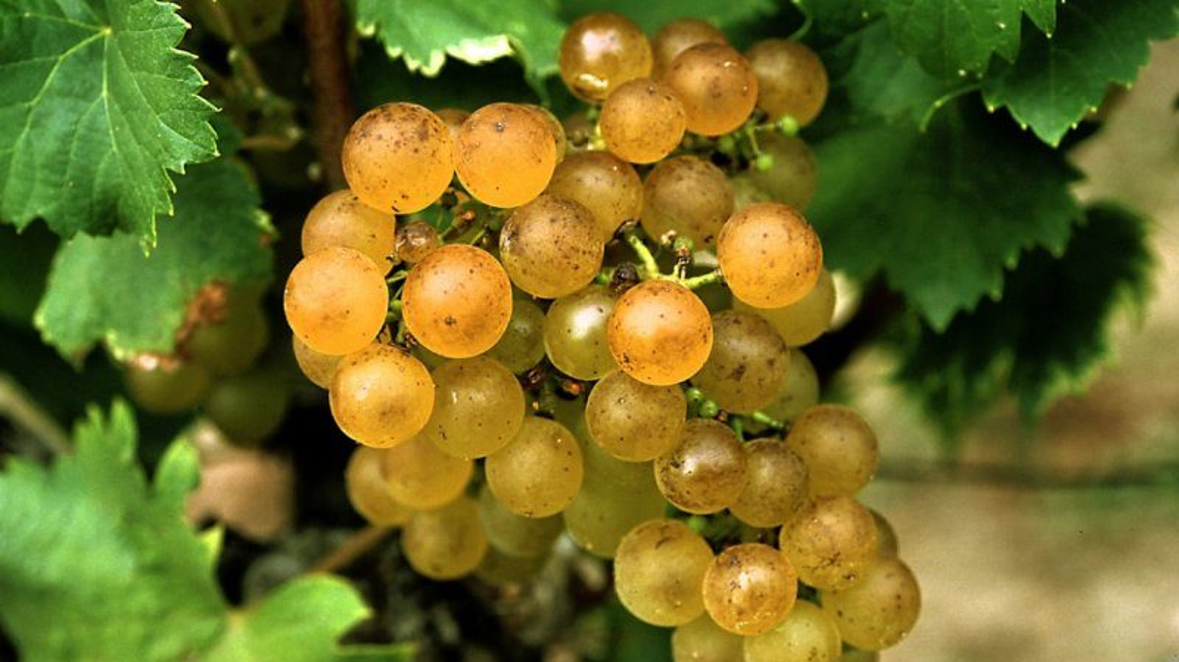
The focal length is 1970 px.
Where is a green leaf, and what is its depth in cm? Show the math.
Position in the image: (940, 205)
Opposite edges: (808, 211), (1073, 202)
Size in the image = √((1073 - 808)² + (211 - 202)²) = 265 px
Actual size ≈ 4.8 cm
Depth = focal length × actual size / size in the image = 1970 × 4.8 / 265 = 35.7 cm
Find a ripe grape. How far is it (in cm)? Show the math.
Position in the image: (457, 301)
Opposite edges: (445, 356), (469, 246)
Size in the image = √((469 - 445)² + (356 - 246)²) = 113 px
Actual size ≈ 1.4 cm
Depth = focal length × actual size / size in the image = 1970 × 1.4 / 113 = 24.4 cm
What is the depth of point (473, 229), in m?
0.275
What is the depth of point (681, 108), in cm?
28.0
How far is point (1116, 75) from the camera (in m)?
0.302
